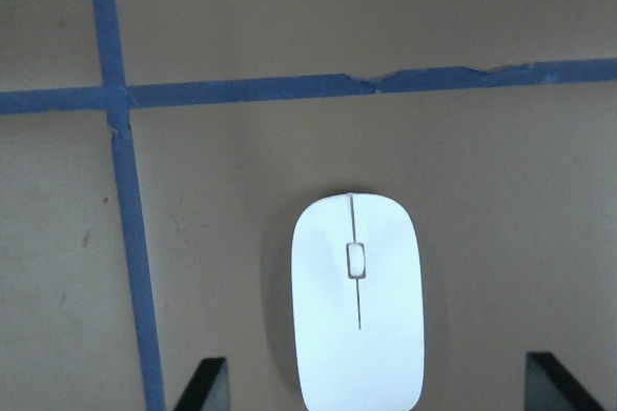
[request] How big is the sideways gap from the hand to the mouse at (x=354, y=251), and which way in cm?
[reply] 0.4 centimetres left
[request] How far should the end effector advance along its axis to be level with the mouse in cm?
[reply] 5.5 centimetres
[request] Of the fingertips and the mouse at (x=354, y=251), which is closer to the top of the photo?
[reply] the mouse at (x=354, y=251)
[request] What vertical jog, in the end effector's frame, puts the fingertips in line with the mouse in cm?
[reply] 2.5 centimetres up
